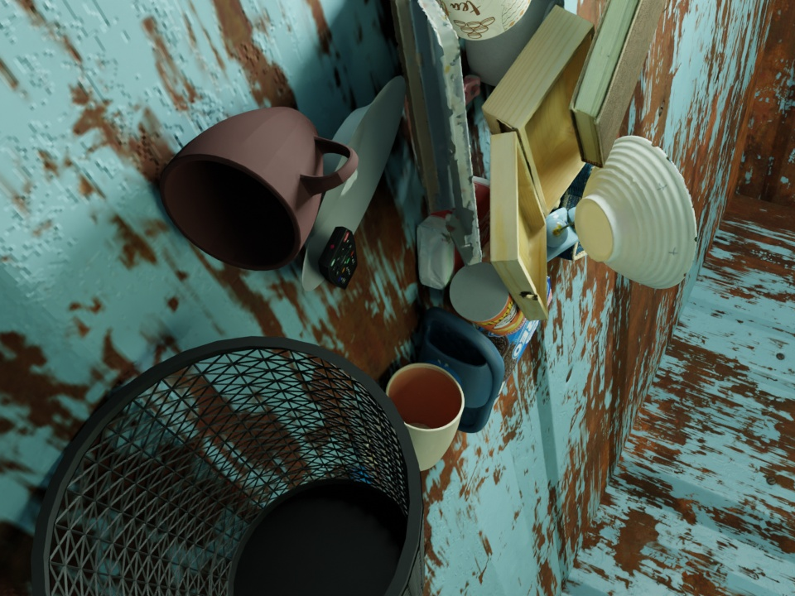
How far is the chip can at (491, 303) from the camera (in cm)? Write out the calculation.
Edge pixels: (463, 267), (506, 335)
Actual size parallel to the image plane ≈ 9.4 cm
Size in the image = √((506 − 463)² + (335 − 267)²) = 80 px
Focal length ≈ 760 px
Depth = focal length × actual size ÷ size in the image = 760 × 9.4 ÷ 80 = 89.3 cm
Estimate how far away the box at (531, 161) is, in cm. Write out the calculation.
Edge pixels: (555, 5), (531, 319)
Actual size parallel to the image plane ≈ 32.7 cm
Size in the image = √((555 − 531)² + (319 − 5)²) = 315 px
Depth = focal length × actual size ÷ size in the image = 760 × 32.7 ÷ 315 = 78.9 cm
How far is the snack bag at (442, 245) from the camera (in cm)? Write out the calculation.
Edge pixels: (490, 189), (417, 268)
Actual size parallel to the image plane ≈ 11.3 cm
Size in the image = √((490 − 417)² + (268 − 189)²) = 108 px
Depth = focal length × actual size ÷ size in the image = 760 × 11.3 ÷ 108 = 79.5 cm
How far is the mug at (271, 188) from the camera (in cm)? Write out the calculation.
Edge pixels: (300, 111), (202, 250)
Actual size parallel to the image plane ≈ 10.4 cm
Size in the image = √((300 − 202)² + (250 − 111)²) = 170 px
Depth = focal length × actual size ÷ size in the image = 760 × 10.4 ÷ 170 = 46.5 cm
